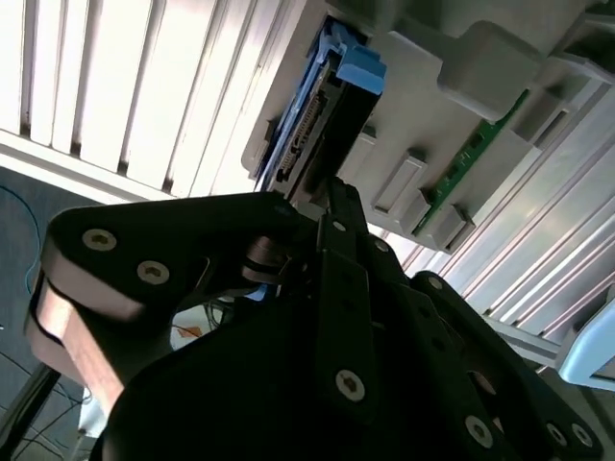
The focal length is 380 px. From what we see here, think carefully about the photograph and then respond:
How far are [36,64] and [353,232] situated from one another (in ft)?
0.97

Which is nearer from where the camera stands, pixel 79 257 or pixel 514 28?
pixel 79 257

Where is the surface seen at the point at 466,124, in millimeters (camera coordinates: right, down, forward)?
(124, -80, 292)

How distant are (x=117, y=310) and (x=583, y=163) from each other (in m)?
0.37

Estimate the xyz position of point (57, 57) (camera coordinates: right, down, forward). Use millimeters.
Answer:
(-183, -126, 276)

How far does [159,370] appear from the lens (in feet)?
0.20

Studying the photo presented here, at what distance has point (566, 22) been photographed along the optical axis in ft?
0.83

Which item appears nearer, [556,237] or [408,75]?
[408,75]

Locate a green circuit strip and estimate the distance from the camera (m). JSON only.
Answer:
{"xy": [470, 153], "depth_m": 0.289}

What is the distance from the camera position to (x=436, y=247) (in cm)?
35.5

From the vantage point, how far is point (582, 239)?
358 mm

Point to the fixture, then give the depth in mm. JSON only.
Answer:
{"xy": [432, 107], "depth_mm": 285}

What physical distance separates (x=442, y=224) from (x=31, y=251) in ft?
5.15

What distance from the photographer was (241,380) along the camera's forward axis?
0.213 feet

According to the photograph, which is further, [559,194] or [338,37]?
[559,194]

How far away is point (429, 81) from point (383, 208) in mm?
107

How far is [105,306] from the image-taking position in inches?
2.85

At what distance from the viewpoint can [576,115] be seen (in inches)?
11.53

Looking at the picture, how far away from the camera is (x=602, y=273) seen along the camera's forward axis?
0.38 m
